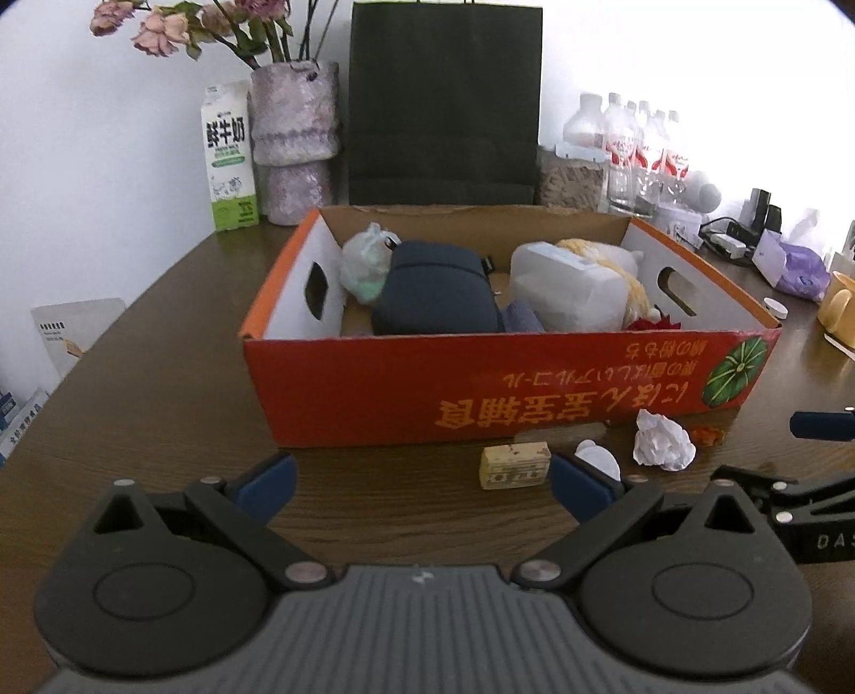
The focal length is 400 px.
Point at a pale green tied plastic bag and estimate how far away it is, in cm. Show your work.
Location: (366, 263)
Endpoints: (352, 295), (379, 225)
Apparent size = √((379 − 352)² + (295 − 225)²) = 75 px
Physical size ≈ 6.0 cm
Distance from the camera = focal length × physical size / apparent size = 400 × 6.0 / 75 = 32.0 cm
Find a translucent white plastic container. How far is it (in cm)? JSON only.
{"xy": [566, 294], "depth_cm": 24.7}
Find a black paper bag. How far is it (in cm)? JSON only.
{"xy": [443, 101], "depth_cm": 43.9}
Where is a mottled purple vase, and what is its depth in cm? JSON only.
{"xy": [294, 139], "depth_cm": 45.1}
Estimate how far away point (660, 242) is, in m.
0.324
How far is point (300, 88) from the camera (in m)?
0.412
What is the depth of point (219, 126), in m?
0.447
